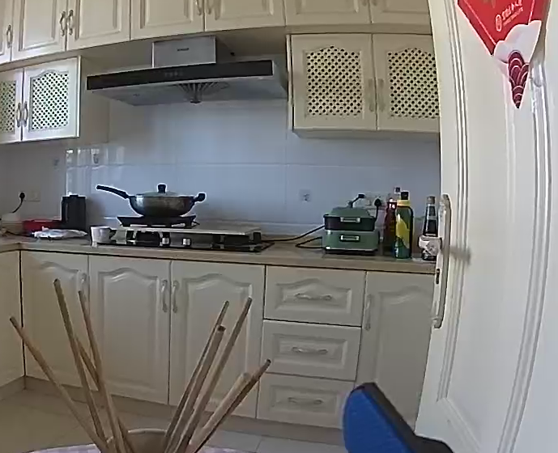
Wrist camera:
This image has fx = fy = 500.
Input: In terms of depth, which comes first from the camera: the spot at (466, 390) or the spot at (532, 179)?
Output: The spot at (532, 179)
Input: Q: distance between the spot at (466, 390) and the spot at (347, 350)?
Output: 1.16 m
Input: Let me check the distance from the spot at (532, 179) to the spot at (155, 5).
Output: 2.00 m
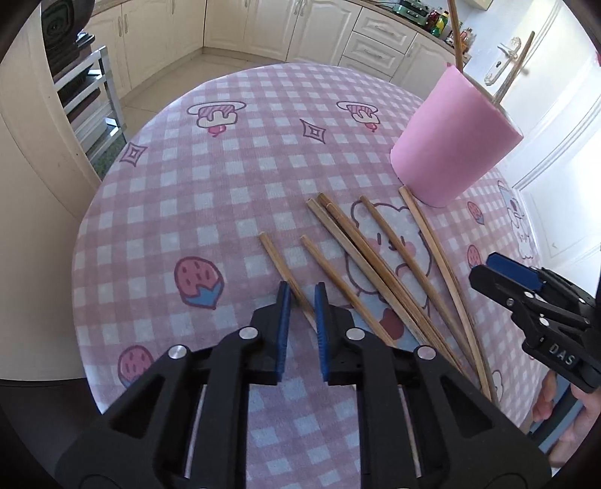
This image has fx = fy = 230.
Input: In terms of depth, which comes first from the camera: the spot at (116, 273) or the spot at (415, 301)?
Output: The spot at (116, 273)
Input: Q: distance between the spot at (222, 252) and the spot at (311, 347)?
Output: 0.07 m
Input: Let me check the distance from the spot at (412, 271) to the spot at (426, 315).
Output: 0.03 m
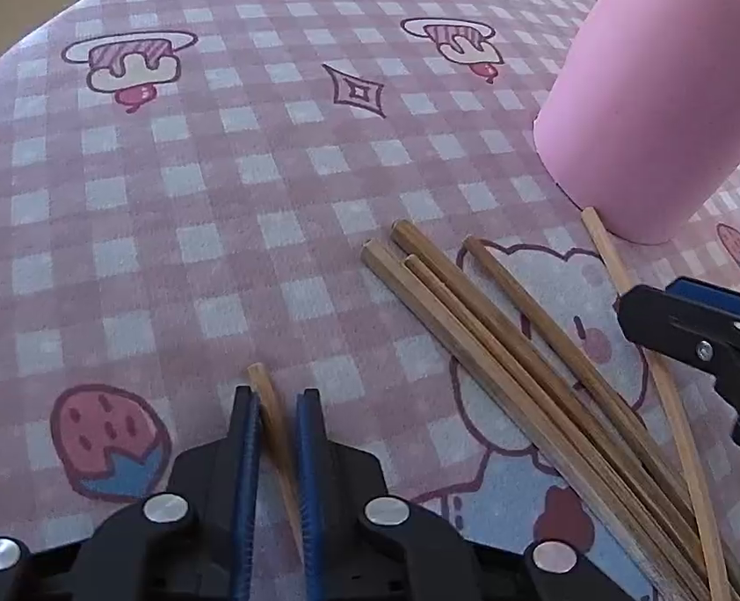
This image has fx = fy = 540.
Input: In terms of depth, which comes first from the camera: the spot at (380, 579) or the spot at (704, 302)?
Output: The spot at (380, 579)
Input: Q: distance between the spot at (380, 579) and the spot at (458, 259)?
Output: 0.11 m
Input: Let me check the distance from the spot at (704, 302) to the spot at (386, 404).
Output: 0.11 m
